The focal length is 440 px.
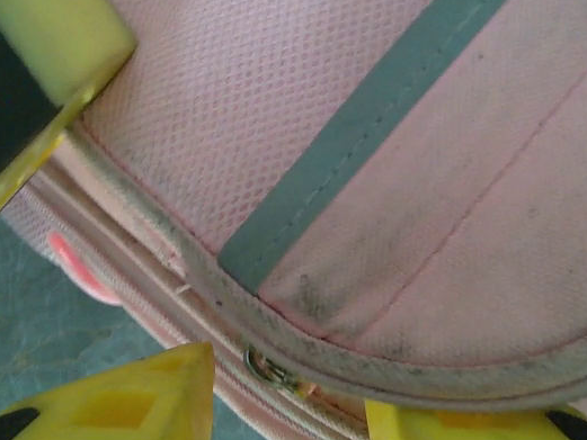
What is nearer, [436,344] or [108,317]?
[436,344]

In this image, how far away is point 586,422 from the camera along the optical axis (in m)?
0.063

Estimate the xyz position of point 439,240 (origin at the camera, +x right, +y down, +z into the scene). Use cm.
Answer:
(2.5, 0.3, 7.6)

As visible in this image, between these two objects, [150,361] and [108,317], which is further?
[108,317]

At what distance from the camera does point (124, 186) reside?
3.62 inches

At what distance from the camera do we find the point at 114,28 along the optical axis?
95 millimetres

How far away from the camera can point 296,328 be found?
0.077 metres

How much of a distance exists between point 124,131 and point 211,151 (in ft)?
0.072

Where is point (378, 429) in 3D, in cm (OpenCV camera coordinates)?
(1.6, 4.0, 8.6)

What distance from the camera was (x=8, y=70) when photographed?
72 mm

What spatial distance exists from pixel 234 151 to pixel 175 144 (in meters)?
0.014

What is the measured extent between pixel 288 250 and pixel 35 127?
0.049 metres

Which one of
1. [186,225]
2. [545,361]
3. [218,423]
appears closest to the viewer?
[545,361]

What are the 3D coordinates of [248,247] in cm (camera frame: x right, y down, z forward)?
(-0.8, 0.5, 8.3)

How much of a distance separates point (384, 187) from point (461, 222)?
0.014 meters

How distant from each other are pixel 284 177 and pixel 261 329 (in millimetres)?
28

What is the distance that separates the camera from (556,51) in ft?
0.245

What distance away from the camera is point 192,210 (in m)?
0.087

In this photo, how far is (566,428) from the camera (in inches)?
2.43

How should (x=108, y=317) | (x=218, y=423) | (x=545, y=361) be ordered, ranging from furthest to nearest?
(x=108, y=317) > (x=218, y=423) > (x=545, y=361)

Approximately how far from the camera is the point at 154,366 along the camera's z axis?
0.080m

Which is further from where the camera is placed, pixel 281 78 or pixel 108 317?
pixel 108 317

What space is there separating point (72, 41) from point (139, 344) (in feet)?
0.606
